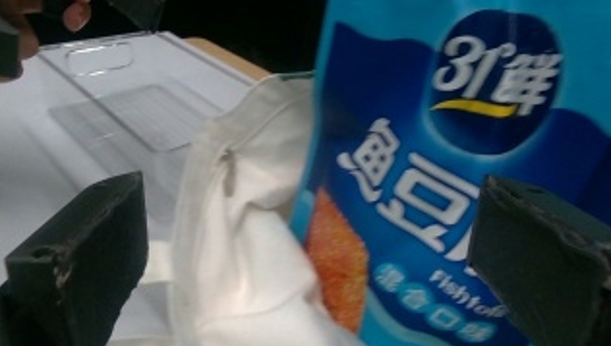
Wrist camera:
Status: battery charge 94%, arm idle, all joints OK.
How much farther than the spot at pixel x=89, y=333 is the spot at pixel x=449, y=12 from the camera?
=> Around 126 millimetres, I think.
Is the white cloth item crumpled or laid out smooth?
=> Crumpled
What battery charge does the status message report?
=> The battery charge is 94%.
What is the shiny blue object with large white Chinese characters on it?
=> It is a packet of fish tofu snacks.
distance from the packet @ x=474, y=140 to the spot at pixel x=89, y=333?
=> ~176 millimetres
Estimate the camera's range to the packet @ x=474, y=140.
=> Depth: 196 millimetres.
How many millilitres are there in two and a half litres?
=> There are 2,500 millilitres in two and a half litres.
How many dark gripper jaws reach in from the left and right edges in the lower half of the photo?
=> There are two dark gripper jaws.
